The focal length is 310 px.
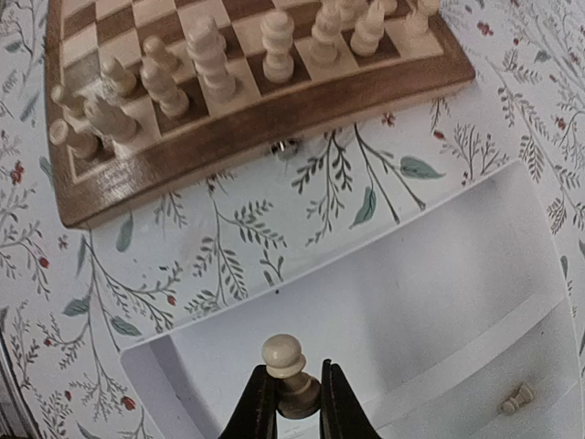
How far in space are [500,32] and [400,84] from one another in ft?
0.507

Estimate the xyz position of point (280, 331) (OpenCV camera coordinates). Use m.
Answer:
(-0.008, 0.067, 0.176)

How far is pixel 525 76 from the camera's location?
201 millimetres

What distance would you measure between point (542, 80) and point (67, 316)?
17.09 inches

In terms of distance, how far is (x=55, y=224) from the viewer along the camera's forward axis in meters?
0.178

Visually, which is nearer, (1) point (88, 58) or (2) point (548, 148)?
(1) point (88, 58)

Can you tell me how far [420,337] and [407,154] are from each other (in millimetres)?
118

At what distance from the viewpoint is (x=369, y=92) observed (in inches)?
6.57

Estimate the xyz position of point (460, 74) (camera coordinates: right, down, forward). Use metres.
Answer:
(0.109, -0.094, 0.171)

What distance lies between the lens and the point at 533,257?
6.74 inches

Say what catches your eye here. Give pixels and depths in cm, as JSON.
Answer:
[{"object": "cream pawn", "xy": [282, 352], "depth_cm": 8.4}, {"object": "white tray", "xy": [439, 302], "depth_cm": 17.9}]

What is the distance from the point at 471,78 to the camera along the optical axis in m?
0.171

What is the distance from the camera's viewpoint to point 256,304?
0.177 m

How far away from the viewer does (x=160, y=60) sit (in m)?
0.151

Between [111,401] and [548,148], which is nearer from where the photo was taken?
[111,401]

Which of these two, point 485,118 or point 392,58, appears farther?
point 485,118

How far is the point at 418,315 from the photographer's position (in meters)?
0.178

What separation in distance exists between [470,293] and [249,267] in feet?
0.475
